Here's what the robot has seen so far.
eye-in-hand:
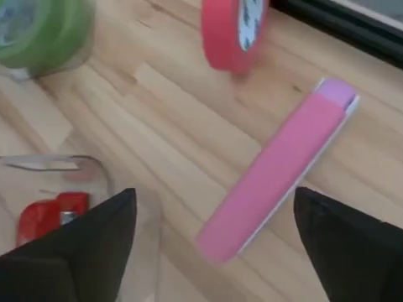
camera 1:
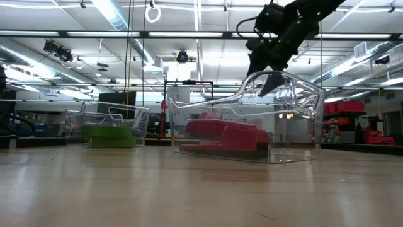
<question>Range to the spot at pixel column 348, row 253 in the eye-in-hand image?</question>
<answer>7.6 cm.</answer>
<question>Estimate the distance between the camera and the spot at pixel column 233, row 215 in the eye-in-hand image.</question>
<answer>18.7 cm.</answer>
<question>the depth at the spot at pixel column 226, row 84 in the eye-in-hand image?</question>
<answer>29.7 cm.</answer>
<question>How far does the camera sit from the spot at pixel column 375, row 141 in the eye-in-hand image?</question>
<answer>24.4 cm.</answer>
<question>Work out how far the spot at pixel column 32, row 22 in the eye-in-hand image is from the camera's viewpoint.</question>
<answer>33.5 cm.</answer>
